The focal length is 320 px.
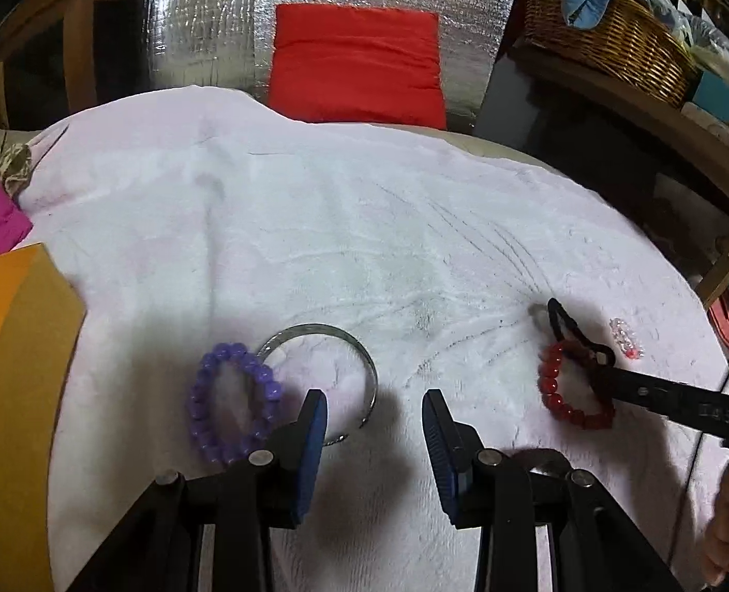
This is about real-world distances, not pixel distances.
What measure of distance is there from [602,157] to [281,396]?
1.018 meters

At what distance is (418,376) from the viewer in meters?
0.158

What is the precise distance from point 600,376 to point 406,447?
0.133 metres

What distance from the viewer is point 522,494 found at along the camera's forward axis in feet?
0.189

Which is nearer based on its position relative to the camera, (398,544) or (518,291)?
(398,544)

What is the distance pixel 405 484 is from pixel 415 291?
118 mm

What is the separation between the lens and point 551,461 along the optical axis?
4.91 inches

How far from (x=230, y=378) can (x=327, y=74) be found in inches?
25.93

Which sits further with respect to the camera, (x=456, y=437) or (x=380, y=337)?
(x=380, y=337)

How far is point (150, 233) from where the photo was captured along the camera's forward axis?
0.224 m

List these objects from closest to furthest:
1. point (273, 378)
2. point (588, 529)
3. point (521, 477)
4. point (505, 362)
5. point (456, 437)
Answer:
point (588, 529) < point (521, 477) < point (456, 437) < point (273, 378) < point (505, 362)

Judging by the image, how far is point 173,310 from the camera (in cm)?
17.2

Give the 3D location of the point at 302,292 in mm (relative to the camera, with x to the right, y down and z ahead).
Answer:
(-37, -2, 190)

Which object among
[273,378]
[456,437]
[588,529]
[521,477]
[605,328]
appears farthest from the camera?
[605,328]

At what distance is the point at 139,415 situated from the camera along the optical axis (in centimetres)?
12.6

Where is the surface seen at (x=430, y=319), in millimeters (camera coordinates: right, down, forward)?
(39, 14, 186)

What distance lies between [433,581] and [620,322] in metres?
0.260

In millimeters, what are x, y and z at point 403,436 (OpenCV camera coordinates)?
(18, 65, 136)

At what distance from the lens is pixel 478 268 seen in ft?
0.749

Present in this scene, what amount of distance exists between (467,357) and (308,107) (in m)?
0.591

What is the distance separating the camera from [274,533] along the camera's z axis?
0.099 metres

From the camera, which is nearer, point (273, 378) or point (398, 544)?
point (398, 544)

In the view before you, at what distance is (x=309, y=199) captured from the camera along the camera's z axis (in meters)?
0.269
